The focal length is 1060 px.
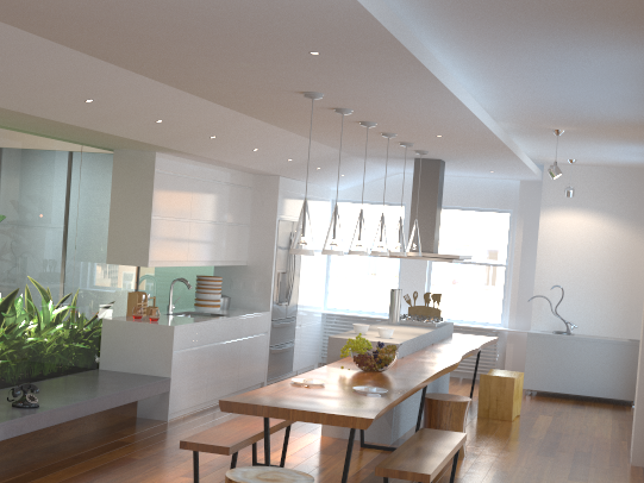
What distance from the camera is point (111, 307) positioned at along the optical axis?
9.23 metres

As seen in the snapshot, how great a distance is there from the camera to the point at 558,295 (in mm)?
12463

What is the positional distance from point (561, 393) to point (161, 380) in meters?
5.28

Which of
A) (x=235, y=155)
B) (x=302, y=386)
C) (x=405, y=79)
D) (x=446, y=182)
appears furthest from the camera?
(x=446, y=182)

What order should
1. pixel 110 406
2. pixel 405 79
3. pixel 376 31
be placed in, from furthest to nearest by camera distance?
pixel 110 406
pixel 405 79
pixel 376 31

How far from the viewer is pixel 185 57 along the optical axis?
18.0 feet

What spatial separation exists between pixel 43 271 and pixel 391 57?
4.10 metres

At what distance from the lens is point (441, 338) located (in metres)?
10.6

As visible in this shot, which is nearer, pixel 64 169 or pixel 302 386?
pixel 302 386

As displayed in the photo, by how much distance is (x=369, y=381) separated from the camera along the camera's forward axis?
7.11 metres

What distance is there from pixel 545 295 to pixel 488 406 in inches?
104

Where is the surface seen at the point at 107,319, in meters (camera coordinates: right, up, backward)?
(-1.84, -0.67, -9.05)

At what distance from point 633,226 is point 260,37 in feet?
27.8

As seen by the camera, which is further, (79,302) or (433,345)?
(433,345)

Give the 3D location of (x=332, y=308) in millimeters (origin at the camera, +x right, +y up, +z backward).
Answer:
(141, -886, -13862)

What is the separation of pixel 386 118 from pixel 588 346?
18.2 ft

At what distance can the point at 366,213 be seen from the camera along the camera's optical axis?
13.8 m

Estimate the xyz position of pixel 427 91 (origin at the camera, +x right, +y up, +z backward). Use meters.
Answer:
(0.60, 0.85, -6.02)

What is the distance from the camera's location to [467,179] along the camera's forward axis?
13329mm

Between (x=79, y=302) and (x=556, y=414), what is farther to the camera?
(x=556, y=414)

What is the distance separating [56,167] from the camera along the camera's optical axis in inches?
322

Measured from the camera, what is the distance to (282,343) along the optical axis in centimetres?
1173

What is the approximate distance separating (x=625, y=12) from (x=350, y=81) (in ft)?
5.77
